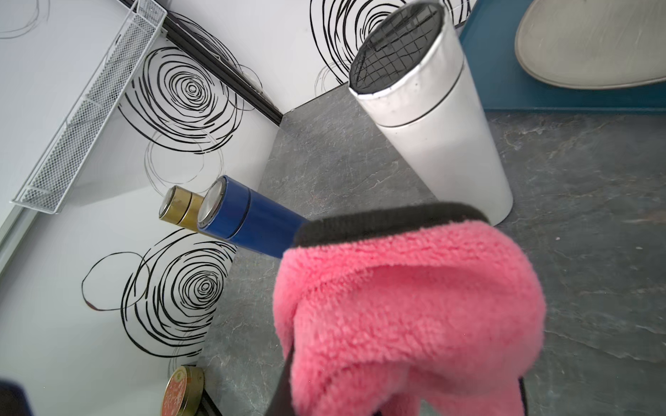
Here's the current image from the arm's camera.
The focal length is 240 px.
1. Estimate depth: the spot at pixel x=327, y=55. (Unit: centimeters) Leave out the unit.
58.2
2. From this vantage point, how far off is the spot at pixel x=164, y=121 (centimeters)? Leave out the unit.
58.6
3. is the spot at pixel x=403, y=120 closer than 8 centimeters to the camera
No.
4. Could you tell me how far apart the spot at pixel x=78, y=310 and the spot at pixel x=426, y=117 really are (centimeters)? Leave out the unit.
70.7
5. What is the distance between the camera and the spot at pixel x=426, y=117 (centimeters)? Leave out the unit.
14.7
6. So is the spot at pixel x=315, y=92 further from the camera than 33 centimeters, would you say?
Yes.
